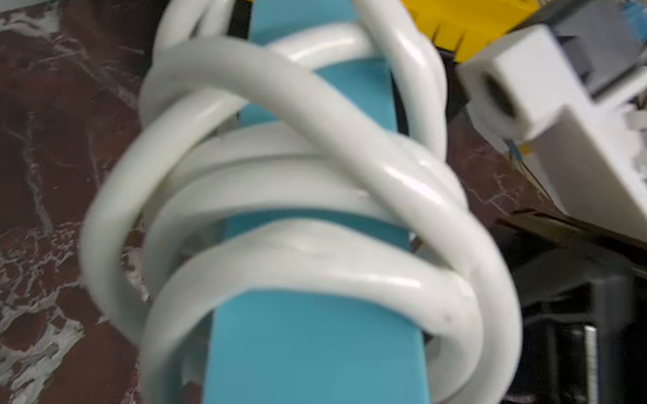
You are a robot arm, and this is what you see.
Input: Which is further off, the surface at 41,312 or the surface at 472,90?
Output: The surface at 41,312.
Input: Straight-line distance, the surface at 453,19 to the surface at 31,87 in millimeters?
Output: 359 millimeters.
Input: From where the camera stands, is the surface at 453,19 or the surface at 353,42 closer?
Output: The surface at 353,42.
Input: Who is nearer to the camera, the surface at 383,324 or the surface at 38,58?
Output: The surface at 383,324.
Input: What's the depth of the surface at 31,87 in this frame in millimeters?
Output: 378 millimeters.
